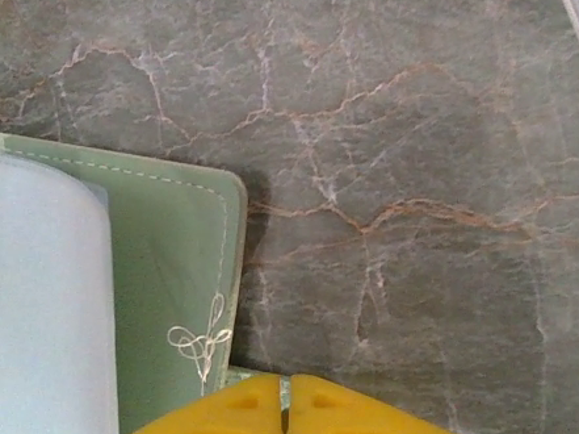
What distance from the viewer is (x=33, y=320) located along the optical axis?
11.2 centimetres

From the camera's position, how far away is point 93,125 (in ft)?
0.370

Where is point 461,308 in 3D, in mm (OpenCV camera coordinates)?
(33, 18, 100)

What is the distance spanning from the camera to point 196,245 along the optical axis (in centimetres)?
11.0

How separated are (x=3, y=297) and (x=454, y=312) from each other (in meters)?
0.097

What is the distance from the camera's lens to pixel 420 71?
97mm

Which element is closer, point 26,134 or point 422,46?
point 422,46

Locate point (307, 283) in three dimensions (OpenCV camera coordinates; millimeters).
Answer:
(4, 14, 107)

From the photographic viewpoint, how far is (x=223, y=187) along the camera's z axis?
0.351ft

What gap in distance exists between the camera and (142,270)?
113 millimetres

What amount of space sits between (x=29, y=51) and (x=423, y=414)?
11.6 centimetres

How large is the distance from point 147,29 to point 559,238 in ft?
0.302

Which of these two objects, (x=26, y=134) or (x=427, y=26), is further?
(x=26, y=134)

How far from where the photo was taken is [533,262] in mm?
96

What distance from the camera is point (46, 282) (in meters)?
0.110

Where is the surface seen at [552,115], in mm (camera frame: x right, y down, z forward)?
(48, -19, 93)

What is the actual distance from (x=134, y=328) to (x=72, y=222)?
2.7 cm

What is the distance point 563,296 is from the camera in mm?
96
